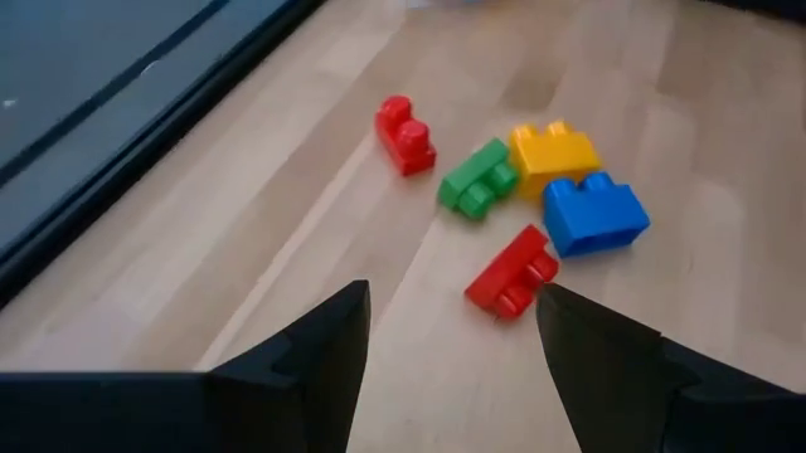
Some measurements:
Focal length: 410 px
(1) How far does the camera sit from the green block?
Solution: 32.6 cm
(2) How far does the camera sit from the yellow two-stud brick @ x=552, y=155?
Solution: 33.2 cm
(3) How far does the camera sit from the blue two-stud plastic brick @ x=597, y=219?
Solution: 30.2 cm
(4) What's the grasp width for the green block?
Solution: 3.8 cm
